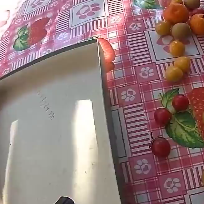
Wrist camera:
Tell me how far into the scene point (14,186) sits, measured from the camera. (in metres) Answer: 0.253 m.
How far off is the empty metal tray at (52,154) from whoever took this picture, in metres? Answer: 0.250 m.
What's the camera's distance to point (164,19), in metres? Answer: 0.275 m.
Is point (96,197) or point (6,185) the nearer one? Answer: Point (96,197).
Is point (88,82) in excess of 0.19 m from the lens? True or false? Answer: True.
